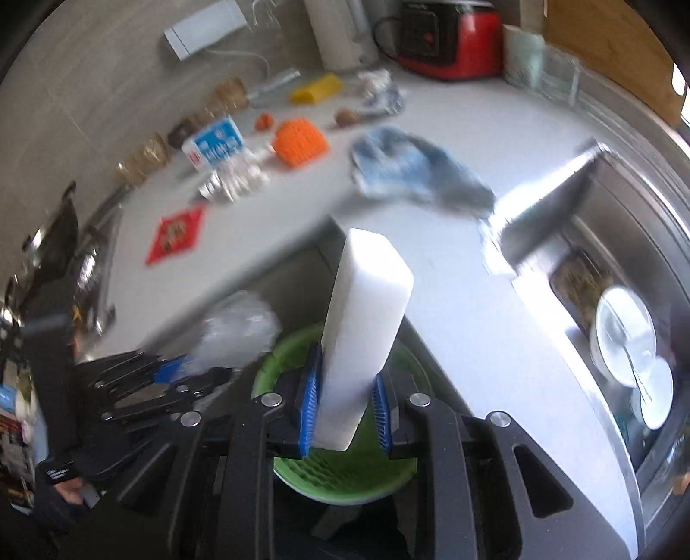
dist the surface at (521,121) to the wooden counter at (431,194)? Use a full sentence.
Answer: This photo doesn't show any wooden counter.
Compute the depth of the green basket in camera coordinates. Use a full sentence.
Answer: The camera is separated from the green basket by 35.1 cm.
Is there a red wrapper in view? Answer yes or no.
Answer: Yes.
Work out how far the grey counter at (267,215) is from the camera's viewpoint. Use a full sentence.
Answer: Looking through the camera, the grey counter at (267,215) is about 30.8 cm away.
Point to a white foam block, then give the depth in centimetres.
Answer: (362,327), 8.7 cm
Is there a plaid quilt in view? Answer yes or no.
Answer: No.
